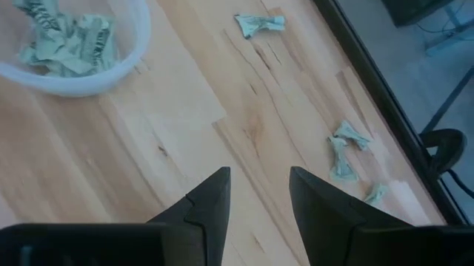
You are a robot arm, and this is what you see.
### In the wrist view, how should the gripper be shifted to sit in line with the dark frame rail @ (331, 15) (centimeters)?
right 12.3 cm, up 9.7 cm

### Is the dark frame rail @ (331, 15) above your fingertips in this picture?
yes

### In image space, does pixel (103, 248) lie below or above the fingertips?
below

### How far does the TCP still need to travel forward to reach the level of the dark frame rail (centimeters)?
28.7 cm

